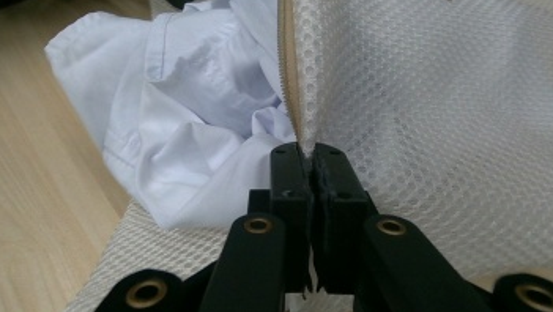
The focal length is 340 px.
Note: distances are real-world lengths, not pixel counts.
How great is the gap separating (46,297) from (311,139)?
15.6cm

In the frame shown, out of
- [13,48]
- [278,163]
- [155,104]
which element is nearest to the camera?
[278,163]

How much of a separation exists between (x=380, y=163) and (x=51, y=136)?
20.5 cm

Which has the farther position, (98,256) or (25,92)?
(25,92)

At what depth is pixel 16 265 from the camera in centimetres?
17.5

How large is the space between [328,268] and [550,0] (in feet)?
1.00

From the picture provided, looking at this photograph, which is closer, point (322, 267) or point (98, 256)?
point (322, 267)

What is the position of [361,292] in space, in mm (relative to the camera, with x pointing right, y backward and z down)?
(18, -74, 29)

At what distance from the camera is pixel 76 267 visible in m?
0.17

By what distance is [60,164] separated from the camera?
206 millimetres

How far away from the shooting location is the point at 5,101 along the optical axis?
0.24 m

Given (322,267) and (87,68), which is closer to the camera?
(322,267)

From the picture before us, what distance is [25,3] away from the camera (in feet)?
0.98

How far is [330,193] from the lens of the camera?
7.6 cm

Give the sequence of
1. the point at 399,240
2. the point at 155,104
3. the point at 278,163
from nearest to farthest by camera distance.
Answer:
the point at 399,240
the point at 278,163
the point at 155,104

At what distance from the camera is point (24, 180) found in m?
0.20

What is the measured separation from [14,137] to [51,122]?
24 millimetres

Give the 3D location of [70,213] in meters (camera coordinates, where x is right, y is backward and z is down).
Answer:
(-0.115, -0.189, 0.032)

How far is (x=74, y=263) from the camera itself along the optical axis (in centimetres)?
17.4

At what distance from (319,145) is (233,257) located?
5.3 centimetres

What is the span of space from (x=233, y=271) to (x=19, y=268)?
17.5 centimetres

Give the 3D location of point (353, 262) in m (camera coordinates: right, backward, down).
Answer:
(0.017, -0.077, 0.024)

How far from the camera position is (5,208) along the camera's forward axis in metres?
0.19
